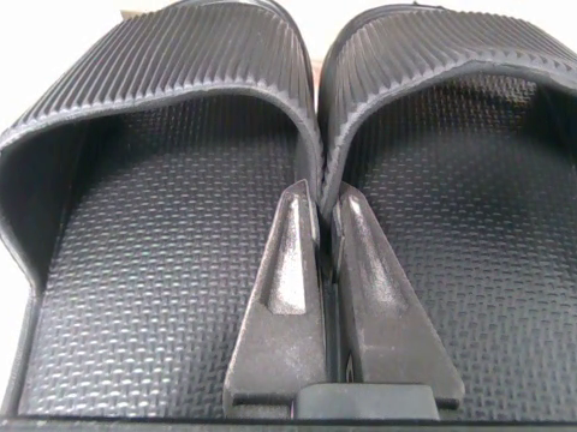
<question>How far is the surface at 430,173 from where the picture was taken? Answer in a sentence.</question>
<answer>It's 15.4 cm away.</answer>
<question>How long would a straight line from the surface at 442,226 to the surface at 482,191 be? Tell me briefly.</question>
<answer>About 2.3 cm.</answer>
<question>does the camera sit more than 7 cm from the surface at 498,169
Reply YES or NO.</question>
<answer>YES</answer>
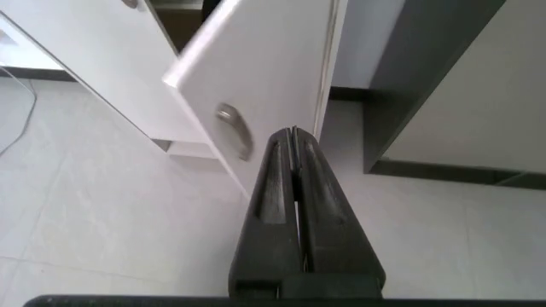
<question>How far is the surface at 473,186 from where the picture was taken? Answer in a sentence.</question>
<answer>It's 93.9 cm away.</answer>
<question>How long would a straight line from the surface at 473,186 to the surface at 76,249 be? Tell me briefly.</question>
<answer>About 140.5 cm.</answer>
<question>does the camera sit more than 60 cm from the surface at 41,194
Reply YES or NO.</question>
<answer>YES</answer>
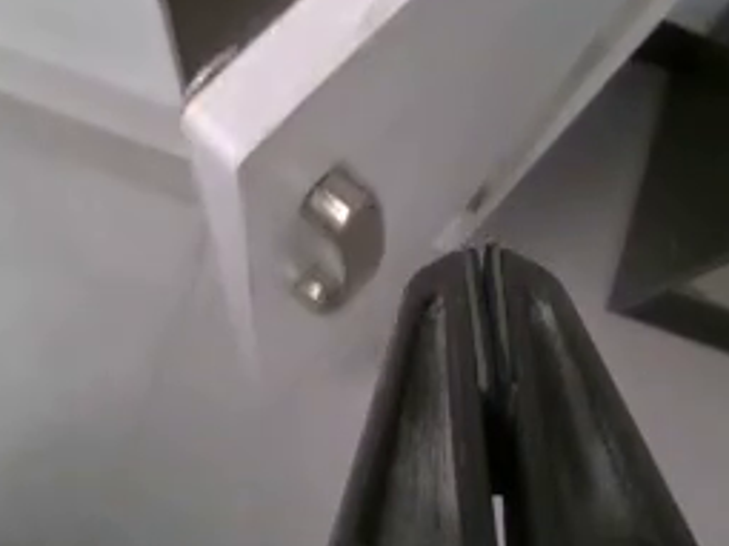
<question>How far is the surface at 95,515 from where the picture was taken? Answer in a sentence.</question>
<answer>It's 92.4 cm away.</answer>
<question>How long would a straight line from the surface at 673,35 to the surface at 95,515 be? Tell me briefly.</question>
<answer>About 78.6 cm.</answer>
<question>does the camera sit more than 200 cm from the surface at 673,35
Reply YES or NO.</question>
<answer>NO</answer>
